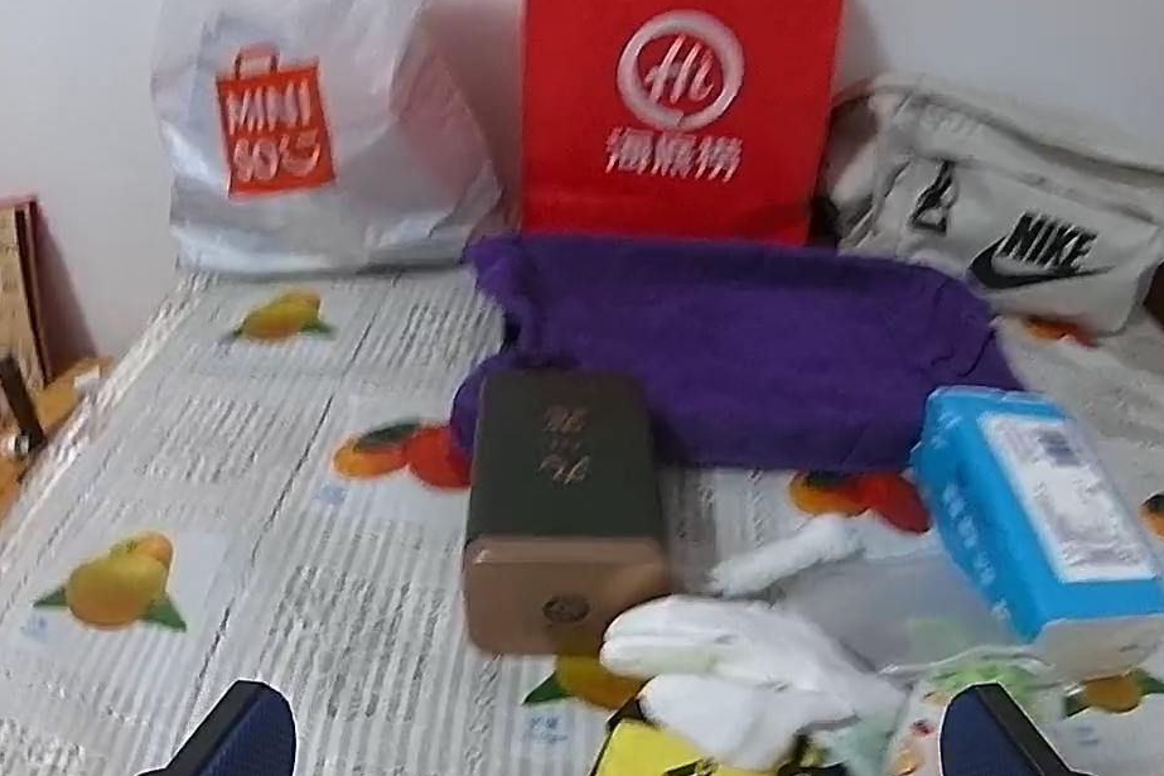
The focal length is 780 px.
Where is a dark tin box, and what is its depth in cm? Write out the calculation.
Location: (565, 501)
Endpoints: (467, 509), (665, 509)
Span in the image = 665 - 467 = 198 px
Physical span ≈ 7.8 cm
Depth = focal length · physical span / span in the image = 780 · 7.8 / 198 = 30.7 cm
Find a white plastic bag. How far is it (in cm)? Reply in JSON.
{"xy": [300, 71], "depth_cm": 41.4}
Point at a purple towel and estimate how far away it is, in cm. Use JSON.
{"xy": [735, 343], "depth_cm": 51.3}
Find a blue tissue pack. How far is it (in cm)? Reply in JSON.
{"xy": [1035, 514], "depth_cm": 32.9}
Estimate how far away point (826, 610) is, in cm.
34.6
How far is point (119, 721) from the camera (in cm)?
26.7
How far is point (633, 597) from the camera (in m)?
0.30
